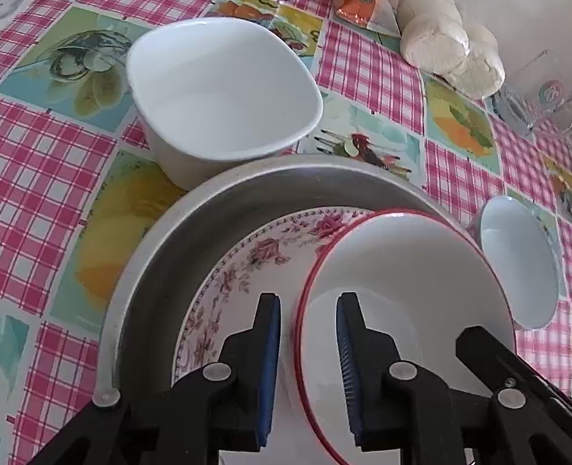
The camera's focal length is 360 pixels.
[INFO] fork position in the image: Not in the image
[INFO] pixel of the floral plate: column 248, row 272
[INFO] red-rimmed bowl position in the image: column 400, row 278
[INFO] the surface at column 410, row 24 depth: 34.2 centimeters
